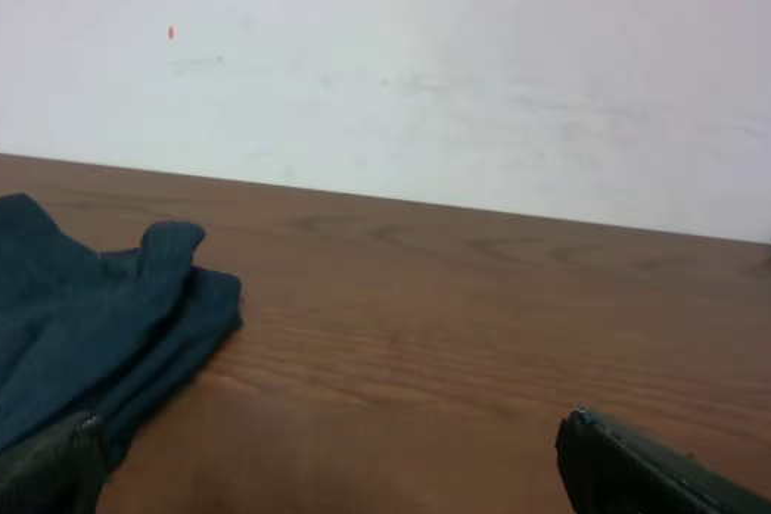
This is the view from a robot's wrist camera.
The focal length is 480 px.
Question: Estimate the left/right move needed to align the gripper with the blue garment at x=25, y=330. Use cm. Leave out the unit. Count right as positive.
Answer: -17.5

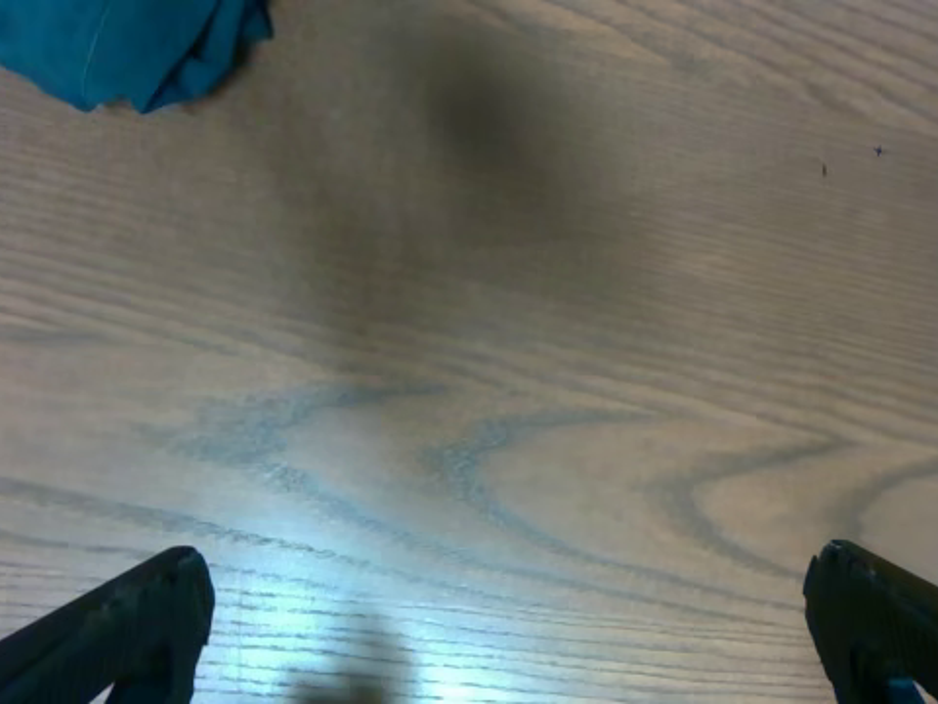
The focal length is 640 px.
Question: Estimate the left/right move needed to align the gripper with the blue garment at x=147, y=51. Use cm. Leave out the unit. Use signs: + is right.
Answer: -14.3

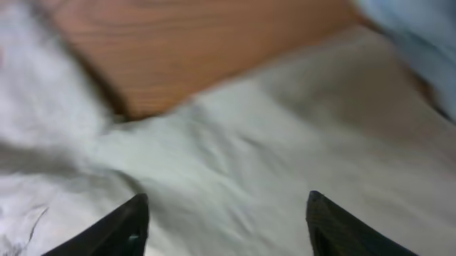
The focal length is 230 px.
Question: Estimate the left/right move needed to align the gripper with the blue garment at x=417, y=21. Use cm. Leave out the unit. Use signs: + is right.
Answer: 14.2

